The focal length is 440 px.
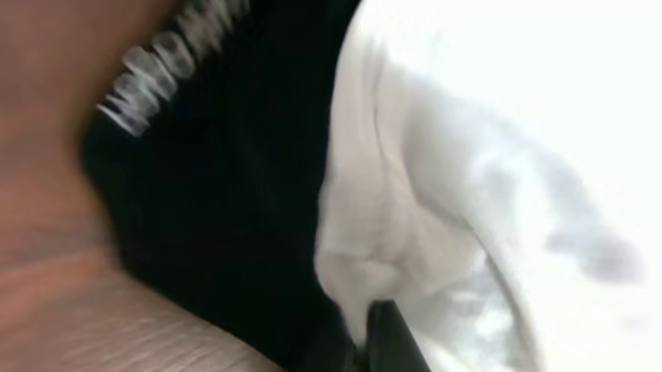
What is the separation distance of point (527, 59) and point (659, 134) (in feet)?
0.21

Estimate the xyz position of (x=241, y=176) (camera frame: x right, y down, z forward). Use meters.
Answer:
(-0.029, -0.003, 0.146)

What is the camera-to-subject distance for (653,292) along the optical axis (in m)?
0.16

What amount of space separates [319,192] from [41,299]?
8.8 cm

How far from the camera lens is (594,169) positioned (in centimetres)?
16.4

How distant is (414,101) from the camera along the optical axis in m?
0.15

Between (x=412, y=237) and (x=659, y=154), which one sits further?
(x=659, y=154)

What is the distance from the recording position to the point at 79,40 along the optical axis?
0.15 m

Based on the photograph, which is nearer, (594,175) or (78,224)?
(78,224)

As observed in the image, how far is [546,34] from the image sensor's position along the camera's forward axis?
0.17 metres

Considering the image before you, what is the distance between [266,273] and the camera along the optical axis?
14.5cm

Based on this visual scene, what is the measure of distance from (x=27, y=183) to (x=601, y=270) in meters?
0.20

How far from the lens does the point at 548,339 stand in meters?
0.15

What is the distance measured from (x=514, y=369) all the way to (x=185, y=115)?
0.14 metres

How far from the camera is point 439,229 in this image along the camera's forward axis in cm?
14.9

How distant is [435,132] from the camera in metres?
0.15

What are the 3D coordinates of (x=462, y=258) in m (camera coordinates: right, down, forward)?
(0.045, 0.025, 0.149)

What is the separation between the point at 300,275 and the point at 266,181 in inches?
1.27

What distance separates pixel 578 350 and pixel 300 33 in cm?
15.1

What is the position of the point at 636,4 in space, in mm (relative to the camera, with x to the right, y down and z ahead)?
(127, -75, 170)
